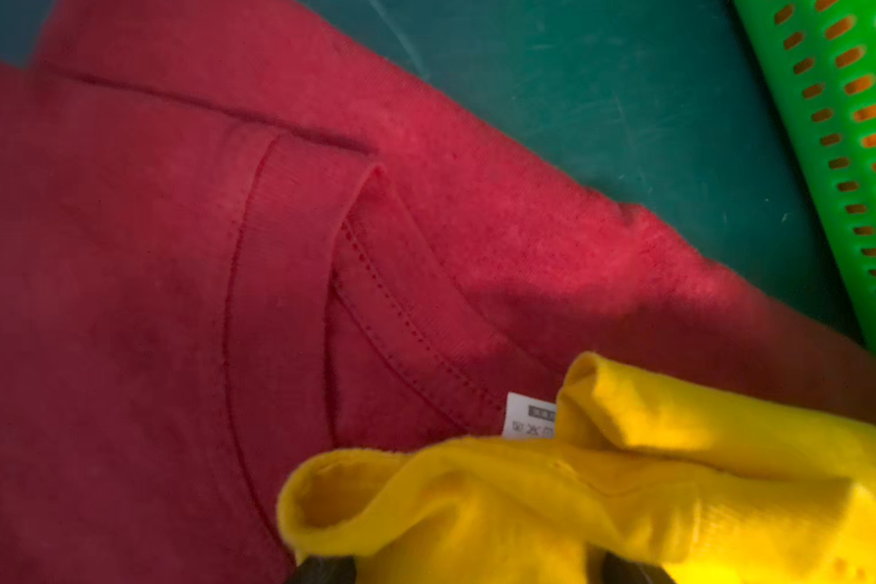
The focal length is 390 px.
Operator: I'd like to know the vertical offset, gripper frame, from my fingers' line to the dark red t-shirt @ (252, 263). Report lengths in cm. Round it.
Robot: Up: 5 cm.
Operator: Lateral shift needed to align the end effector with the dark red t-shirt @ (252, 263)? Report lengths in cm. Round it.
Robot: Left: 5 cm.
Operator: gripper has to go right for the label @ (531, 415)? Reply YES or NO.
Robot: YES.
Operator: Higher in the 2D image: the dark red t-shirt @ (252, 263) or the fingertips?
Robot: The dark red t-shirt @ (252, 263).
